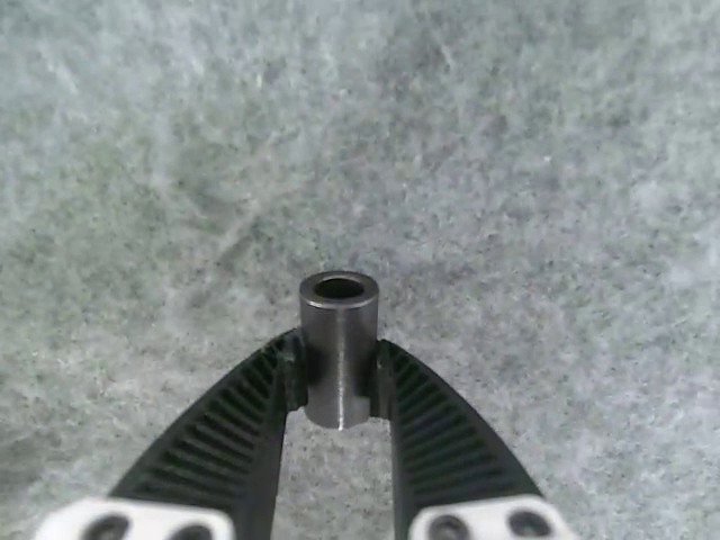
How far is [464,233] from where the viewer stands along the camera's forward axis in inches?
5.23

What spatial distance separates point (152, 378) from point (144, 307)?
2.0cm

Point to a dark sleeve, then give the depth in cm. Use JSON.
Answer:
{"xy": [339, 343], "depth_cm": 11.5}

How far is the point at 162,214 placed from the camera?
0.132 meters

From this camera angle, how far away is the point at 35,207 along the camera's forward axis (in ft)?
0.433

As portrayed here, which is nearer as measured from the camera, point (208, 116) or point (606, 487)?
point (208, 116)

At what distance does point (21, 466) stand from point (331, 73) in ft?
0.463

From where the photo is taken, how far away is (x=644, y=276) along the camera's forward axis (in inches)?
5.34

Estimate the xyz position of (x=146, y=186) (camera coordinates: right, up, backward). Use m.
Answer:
(-0.058, 0.022, -0.131)

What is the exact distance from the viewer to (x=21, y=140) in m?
0.129

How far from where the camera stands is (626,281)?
5.36 inches

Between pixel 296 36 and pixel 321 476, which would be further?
pixel 321 476

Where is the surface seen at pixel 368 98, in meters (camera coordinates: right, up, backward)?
(-0.001, 0.043, -0.126)

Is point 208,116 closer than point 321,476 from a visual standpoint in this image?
Yes

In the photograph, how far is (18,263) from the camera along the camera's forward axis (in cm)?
13.5

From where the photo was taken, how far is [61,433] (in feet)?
0.474

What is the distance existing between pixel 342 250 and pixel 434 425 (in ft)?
0.177

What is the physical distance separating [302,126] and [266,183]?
1.7 centimetres
